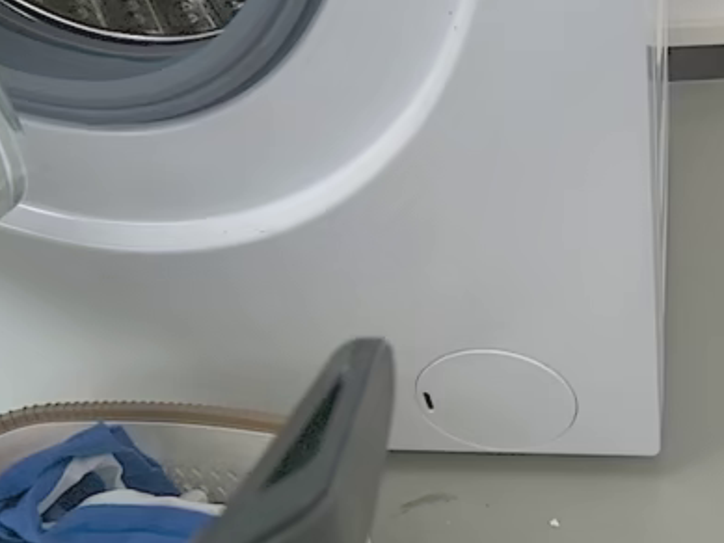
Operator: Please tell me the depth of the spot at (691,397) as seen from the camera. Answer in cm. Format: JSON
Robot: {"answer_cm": 70.5}
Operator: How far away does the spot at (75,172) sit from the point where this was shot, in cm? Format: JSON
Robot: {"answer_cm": 60.2}
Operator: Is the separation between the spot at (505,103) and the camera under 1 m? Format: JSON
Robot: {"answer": true}
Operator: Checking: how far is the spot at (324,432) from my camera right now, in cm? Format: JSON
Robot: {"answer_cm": 9.9}
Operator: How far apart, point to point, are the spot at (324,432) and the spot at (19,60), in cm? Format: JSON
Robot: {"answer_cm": 53.3}
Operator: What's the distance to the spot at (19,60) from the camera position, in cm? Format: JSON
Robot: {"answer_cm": 57.9}
